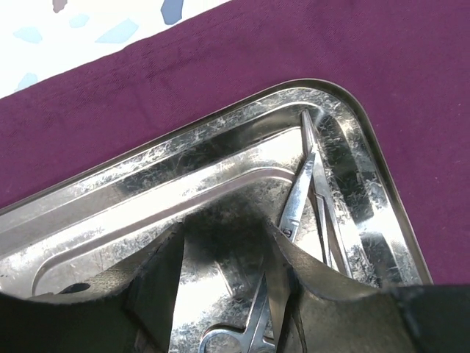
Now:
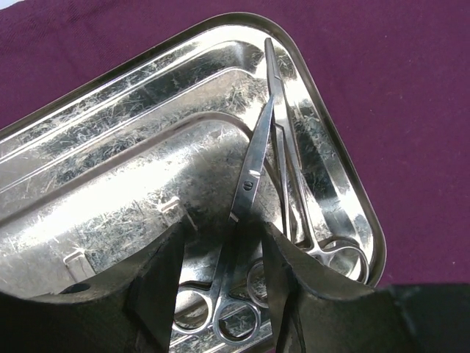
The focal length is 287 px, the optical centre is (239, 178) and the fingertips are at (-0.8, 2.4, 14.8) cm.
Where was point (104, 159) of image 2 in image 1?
[166, 206]
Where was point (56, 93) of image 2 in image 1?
[127, 141]
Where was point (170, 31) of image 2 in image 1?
[241, 90]
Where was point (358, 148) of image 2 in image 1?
[418, 216]
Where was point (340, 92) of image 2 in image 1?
[405, 158]
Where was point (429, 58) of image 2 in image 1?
out of view
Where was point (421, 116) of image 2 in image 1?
out of view
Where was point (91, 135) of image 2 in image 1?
[156, 182]
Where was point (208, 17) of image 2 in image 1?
[280, 81]
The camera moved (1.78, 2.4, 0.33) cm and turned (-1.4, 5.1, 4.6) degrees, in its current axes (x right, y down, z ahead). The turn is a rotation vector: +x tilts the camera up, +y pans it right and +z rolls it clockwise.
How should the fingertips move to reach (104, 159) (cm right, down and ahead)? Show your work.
Same point in image 1: (166, 206)
Lens distortion: small
Corrected for the turn = (166, 206) rotated by (1.4, -5.1, -4.6) degrees = (141, 207)
Parallax in y = 207 - 159 = 48 px
Pixels from centre = 207 - 178 = 29 px
Depth = (focal length · move down - pixels from centre · move ahead) / parallax = (287 · 2.4 - 29 · 0.33) / 48 = (688.8 - 9.57) / 48 = 679.23 / 48 = 14.2 cm
Right of the camera = (x - centre x) · depth / focal length = (104 - 239) · 14.2 / 287 = -6.7 cm
Down from the camera = (y - centre y) · depth / focal length = (159 - 178) · 14.2 / 287 = -0.9 cm
From the fingertips = (right, down, depth) - fingertips = (-6.7, -0.9, 14.2) - (-0.8, 2.4, 14.8) = (-5.9, -3.3, -0.6) cm
Would the fingertips close on that exact spot? no
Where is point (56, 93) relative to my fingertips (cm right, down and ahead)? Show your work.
Same point in image 1: (127, 141)
Lens distortion: small
Corrected for the turn = (127, 141) rotated by (1.4, -5.1, -4.6) degrees = (93, 143)
Parallax in y = 143 - 93 = 50 px
Pixels from centre = 143 - 178 = -35 px
Depth = (focal length · move down - pixels from centre · move ahead) / parallax = (287 · 2.4 - (-35) · 0.33) / 50 = (688.8 - (-11.55)) / 50 = 700.35 / 50 = 14.0 cm
Right of the camera ≈ -9.1 cm
Down from the camera ≈ -4.2 cm
From the fingertips = (right, down, depth) - fingertips = (-9.1, -4.2, 14.0) - (-0.8, 2.4, 14.8) = (-8.3, -6.6, -0.8) cm
Would the fingertips close on that exact spot? no
